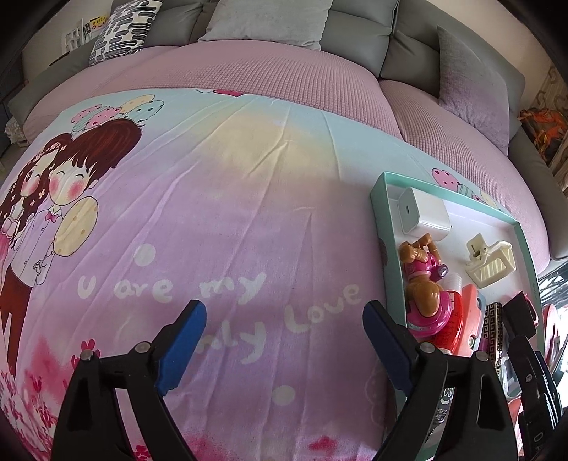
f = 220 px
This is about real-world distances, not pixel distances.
Now find how far point (147, 228) is from point (356, 155).
Point (356, 155) and point (147, 228) are 21.1 cm apart.
In this picture, how far from the camera is point (398, 238)?
In this image, the depth of point (398, 238) is roughly 16.7 cm.
Is point (356, 155) out past 52 cm from the camera? (Y/N)
N
